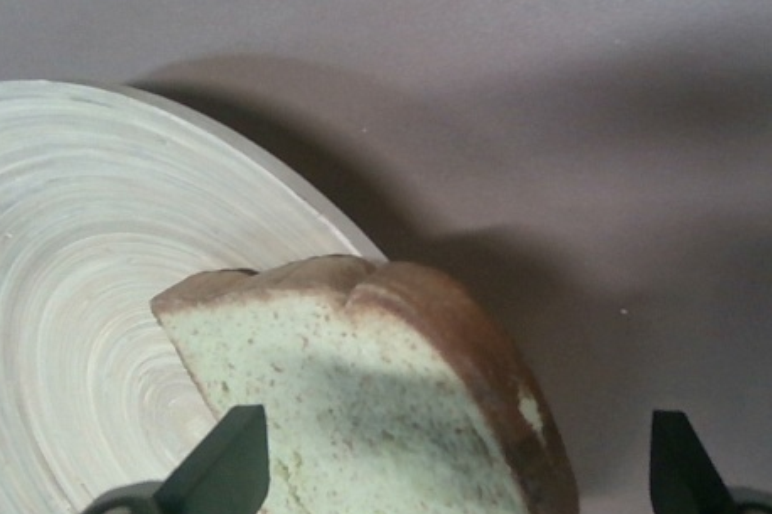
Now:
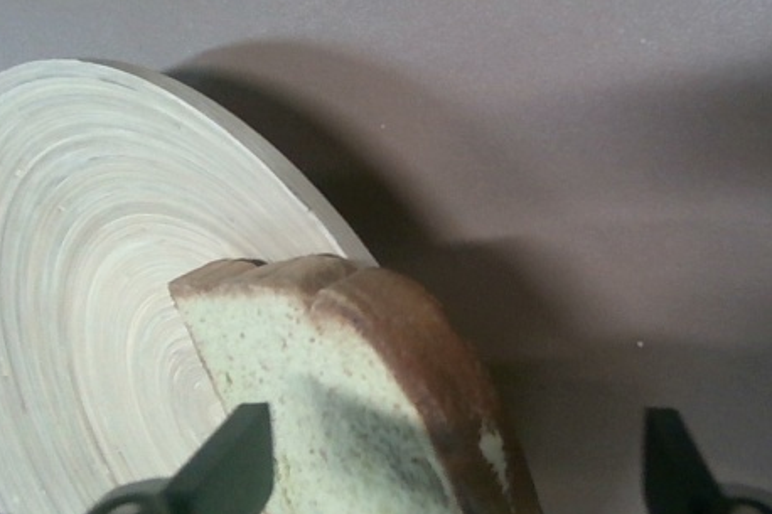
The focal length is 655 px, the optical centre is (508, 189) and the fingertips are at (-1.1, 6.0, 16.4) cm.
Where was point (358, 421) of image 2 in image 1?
[396, 404]
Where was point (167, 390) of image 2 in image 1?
[137, 411]
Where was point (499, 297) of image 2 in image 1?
[488, 282]
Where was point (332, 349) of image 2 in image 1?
[368, 340]
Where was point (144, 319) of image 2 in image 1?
[107, 341]
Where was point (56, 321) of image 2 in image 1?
[1, 354]
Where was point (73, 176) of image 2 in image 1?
[24, 200]
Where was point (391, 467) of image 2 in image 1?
[432, 442]
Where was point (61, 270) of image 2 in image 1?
[7, 300]
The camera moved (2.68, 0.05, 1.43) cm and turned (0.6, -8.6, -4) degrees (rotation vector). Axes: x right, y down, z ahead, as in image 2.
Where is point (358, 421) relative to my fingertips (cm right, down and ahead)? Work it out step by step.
In image 1: (396, 404)
Lens distortion: small
Without the rotation = (396, 404) rotated by (-0.6, 8.6, 4) degrees = (480, 403)
Disparity in x = 480 - 358 = 122 px
Pixels from centre = 480 - 508 = -28 px
Depth = (focal length · move right - pixels from centre · move ahead) / disparity = (655 · 2.68 - (-28) · 1.43) / 122 = (1755.4 - (-40.04)) / 122 = 1795.44 / 122 = 14.7 cm
Right of the camera = (x - centre x) · depth / focal length = (358 - 508) · 14.7 / 655 = -3.4 cm
Down from the camera = (y - centre y) · depth / focal length = (421 - 189) · 14.7 / 655 = 5.2 cm
From the fingertips = (right, down, depth) - fingertips = (-3.4, 5.2, 14.7) - (-1.1, 6.0, 16.4) = (-2.3, -0.8, -1.7) cm
Between the fingers? maybe
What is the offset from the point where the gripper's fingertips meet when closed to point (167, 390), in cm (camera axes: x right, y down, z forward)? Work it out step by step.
In image 1: (137, 411)
Lens distortion: small
Without the rotation = (137, 411) rotated by (-0.6, 8.6, 4) degrees = (243, 381)
Disparity in x = 243 - 167 = 76 px
Pixels from centre = 243 - 508 = -265 px
Depth = (focal length · move right - pixels from centre · move ahead) / disparity = (655 · 2.68 - (-265) · 1.43) / 76 = (1755.4 - (-378.95)) / 76 = 2134.35 / 76 = 28.1 cm
Right of the camera = (x - centre x) · depth / focal length = (167 - 508) · 28.1 / 655 = -14.6 cm
Down from the camera = (y - centre y) · depth / focal length = (390 - 189) · 28.1 / 655 = 8.6 cm
From the fingertips = (right, down, depth) - fingertips = (-14.6, 8.6, 28.1) - (-1.1, 6.0, 16.4) = (-13.5, 2.6, 11.7) cm
Between the fingers? no
